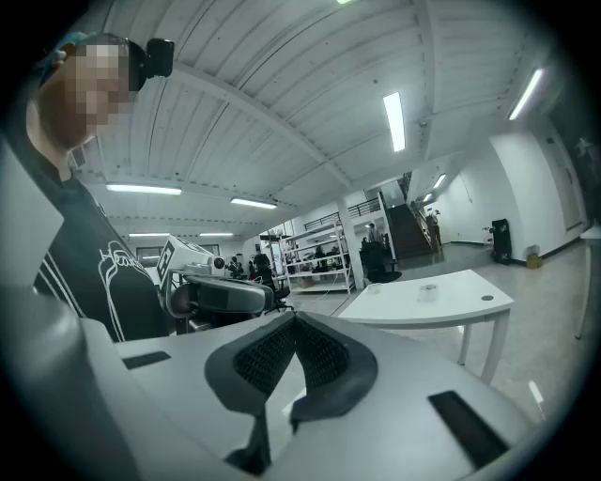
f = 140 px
Prompt: Looking at this photo, would you say the point at (351, 239) is nearer to the camera than the point at (305, 112)? Write 1 for yes and 0 for no.
Response: 0

Prompt: So how far away from us is the point at (273, 176) in this picture?
Response: ~183 centimetres

Prompt: Compute the norm of the vector from the point at (358, 178) to the point at (305, 112).
Response: ~168 centimetres

Prompt: camera to the point at (359, 117) longer than camera to the point at (340, 165)? Write 1 for yes and 0 for no.
Response: 0

Prompt: I'm trying to figure out if the point at (371, 256) or the point at (358, 178) is closer to the camera. Which?
Response: the point at (371, 256)

Prompt: What is the direct line distance between the point at (340, 165) and the point at (273, 176)?
Response: ~97 centimetres

